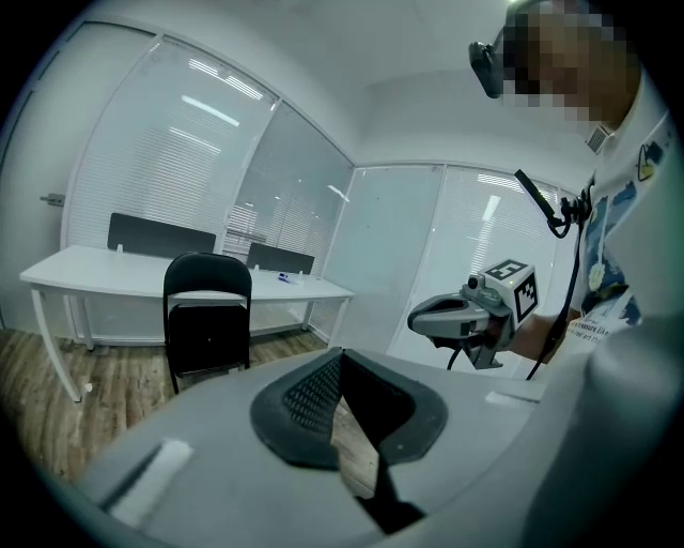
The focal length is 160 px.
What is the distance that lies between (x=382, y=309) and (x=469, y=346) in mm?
1427

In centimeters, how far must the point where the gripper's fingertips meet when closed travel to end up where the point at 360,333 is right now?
170.8

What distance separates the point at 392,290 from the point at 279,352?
4.274 ft

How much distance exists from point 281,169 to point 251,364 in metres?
1.773

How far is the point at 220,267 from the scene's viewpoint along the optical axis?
68.7 cm

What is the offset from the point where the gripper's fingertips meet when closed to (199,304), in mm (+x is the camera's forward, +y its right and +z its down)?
(524, -689, 101)

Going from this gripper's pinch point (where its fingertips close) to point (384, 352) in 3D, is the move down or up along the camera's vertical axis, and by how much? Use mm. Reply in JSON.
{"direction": "down", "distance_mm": 761}

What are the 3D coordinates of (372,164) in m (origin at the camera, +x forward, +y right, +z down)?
(1.781, 0.424, -1.371)

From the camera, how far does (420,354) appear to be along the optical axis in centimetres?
131.1

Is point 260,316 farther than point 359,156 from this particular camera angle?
No

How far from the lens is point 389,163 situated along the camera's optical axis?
1.640 meters

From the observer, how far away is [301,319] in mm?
2123

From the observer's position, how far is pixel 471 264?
1.148 metres

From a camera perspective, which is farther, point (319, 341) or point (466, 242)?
point (319, 341)

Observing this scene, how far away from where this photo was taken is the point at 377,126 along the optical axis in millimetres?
1766

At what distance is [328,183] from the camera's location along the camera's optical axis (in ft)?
5.732

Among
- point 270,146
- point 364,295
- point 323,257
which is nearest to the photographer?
point 270,146

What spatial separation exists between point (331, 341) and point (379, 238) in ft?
4.269

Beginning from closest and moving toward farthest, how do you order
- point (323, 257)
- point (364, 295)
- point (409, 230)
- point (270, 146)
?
point (270, 146), point (409, 230), point (364, 295), point (323, 257)

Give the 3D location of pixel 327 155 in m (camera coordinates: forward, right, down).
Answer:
(1.601, -0.128, -1.343)

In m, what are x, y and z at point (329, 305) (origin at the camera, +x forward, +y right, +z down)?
(2.020, -0.116, 0.415)

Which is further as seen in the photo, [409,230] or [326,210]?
[326,210]

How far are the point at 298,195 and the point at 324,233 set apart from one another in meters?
0.578

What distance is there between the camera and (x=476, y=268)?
1.123 metres

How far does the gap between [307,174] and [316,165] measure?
178 mm

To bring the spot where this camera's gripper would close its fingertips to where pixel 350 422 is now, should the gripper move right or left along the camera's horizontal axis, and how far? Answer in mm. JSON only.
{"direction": "right", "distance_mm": 73}

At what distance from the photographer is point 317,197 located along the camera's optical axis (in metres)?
1.704
